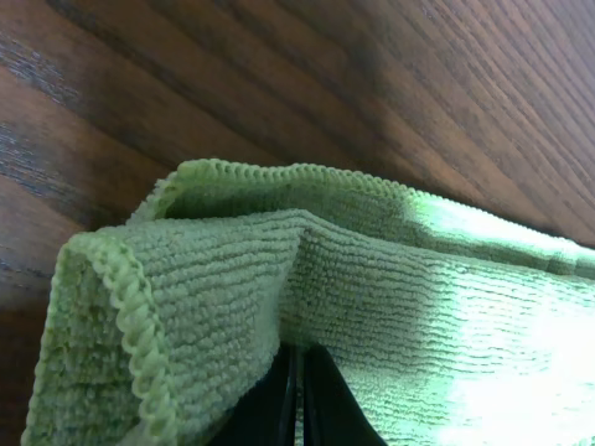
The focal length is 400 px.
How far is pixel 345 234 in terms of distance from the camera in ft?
0.34

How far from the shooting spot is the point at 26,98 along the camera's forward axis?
6.9 cm

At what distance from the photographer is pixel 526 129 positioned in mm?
147

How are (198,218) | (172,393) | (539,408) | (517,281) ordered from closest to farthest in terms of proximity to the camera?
(172,393) → (198,218) → (517,281) → (539,408)

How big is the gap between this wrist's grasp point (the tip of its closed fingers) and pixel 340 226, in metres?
0.04

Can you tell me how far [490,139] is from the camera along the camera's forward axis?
13.7 centimetres

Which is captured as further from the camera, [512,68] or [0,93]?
[512,68]

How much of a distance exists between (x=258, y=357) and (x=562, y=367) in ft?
0.47

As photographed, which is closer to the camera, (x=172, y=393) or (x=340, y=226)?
(x=172, y=393)

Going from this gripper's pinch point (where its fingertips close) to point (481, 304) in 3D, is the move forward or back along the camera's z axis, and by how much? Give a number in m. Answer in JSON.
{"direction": "forward", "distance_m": 0.029}

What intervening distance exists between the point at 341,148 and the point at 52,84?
6.5 cm

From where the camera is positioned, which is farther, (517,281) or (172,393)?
(517,281)

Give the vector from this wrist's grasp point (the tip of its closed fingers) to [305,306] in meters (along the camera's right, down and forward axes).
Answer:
(0.003, -0.013, 0.004)

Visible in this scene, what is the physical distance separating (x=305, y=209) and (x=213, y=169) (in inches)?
1.00

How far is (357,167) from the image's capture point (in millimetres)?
108

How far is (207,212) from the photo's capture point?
0.09m

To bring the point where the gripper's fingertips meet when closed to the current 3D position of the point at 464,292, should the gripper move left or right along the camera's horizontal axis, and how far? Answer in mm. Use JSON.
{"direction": "right", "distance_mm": 51}

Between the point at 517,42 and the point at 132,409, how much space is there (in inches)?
6.27

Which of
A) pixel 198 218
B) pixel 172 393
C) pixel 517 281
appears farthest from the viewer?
pixel 517 281

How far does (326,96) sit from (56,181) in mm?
63

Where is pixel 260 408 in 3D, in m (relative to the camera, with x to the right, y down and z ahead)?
(-0.006, 0.030, 0.064)

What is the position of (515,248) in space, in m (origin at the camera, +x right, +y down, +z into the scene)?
(0.078, 0.009, 0.143)

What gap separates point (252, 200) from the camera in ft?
0.30

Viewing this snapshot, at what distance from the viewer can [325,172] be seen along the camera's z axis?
0.10 m

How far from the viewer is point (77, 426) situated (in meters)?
0.07

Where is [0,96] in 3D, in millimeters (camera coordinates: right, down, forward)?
(-50, -21, 67)

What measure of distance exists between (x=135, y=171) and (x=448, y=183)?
9.3 centimetres
